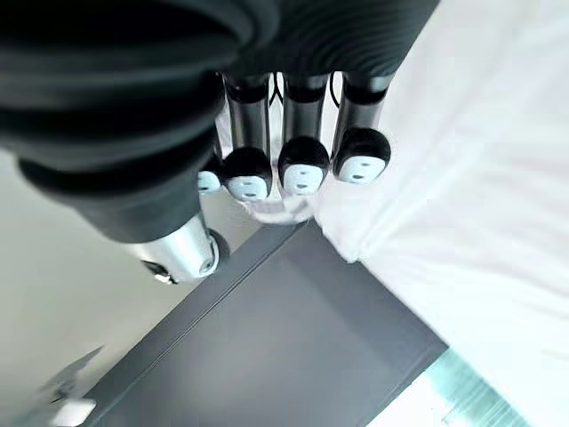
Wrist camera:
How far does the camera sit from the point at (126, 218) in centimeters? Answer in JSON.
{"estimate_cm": 6.6}
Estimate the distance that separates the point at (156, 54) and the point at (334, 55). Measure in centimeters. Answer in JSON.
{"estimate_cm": 4.1}
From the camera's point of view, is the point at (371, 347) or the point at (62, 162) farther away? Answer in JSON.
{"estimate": "point at (371, 347)"}
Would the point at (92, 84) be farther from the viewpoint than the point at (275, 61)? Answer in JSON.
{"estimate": false}
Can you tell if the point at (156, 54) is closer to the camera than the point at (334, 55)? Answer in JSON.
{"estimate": true}
